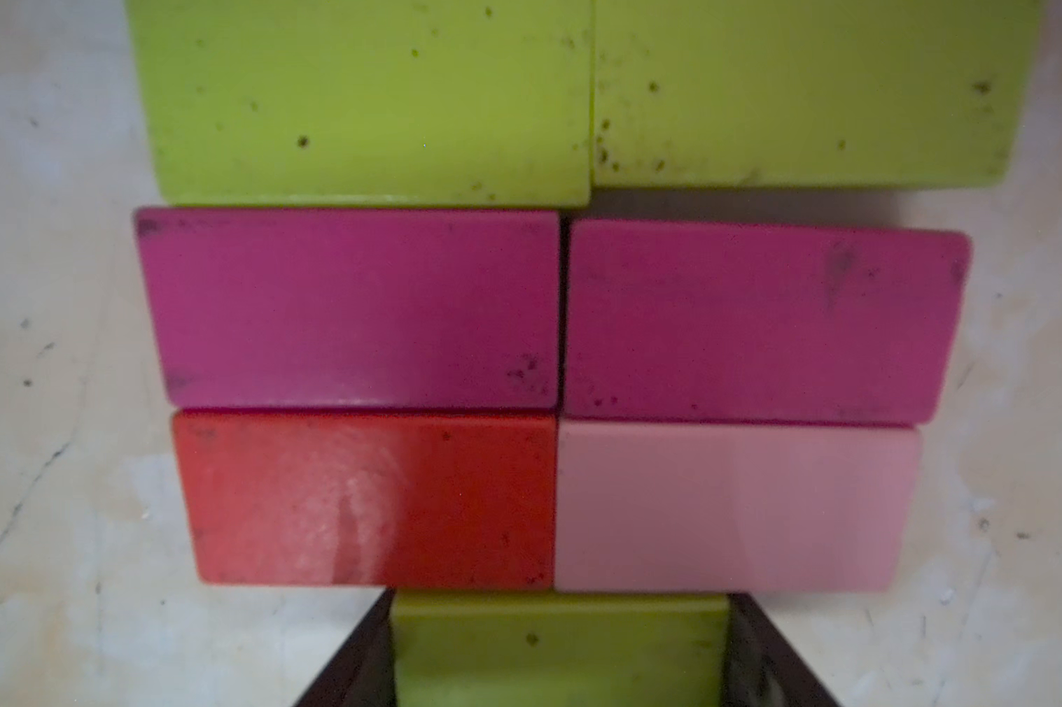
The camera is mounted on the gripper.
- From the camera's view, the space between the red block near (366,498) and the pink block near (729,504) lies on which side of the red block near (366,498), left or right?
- Right.
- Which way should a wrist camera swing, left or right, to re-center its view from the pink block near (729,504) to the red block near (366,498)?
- Left.
